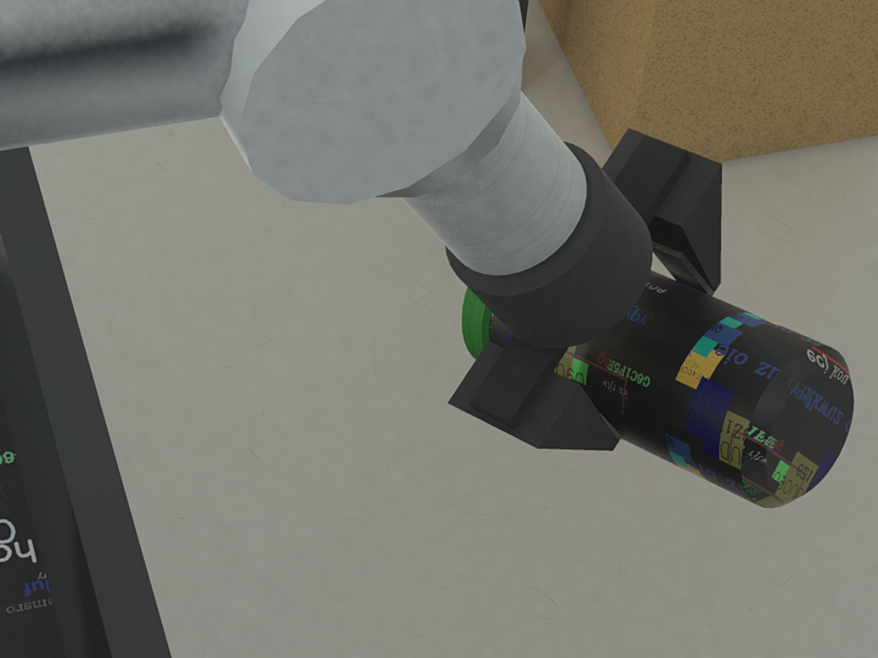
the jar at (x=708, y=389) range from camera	91 cm
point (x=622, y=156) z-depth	93 cm
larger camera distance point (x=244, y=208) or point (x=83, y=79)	Point (x=244, y=208)
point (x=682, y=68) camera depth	232 cm
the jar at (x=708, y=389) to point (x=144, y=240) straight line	146 cm
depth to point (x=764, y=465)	90 cm
